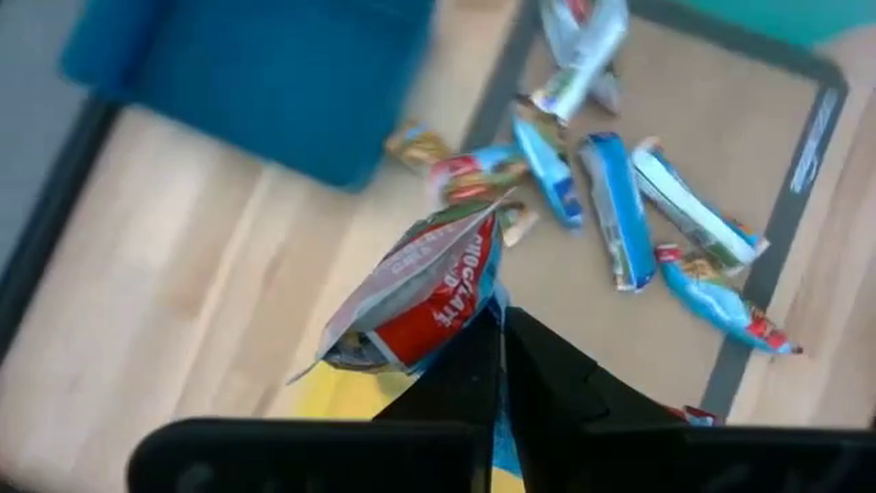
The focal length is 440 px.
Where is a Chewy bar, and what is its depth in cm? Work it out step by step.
Pixel: (731, 245)
Edges: (637, 149), (751, 263)
Apparent span = √((751 - 637)² + (263 - 149)²) = 161 px
Actual span ≈ 13.2 cm
Depth = focal length · actual span / apparent span = 440 · 13.2 / 161 = 36.1 cm
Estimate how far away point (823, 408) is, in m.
0.365
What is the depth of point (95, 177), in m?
0.400
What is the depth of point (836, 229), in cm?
37.6
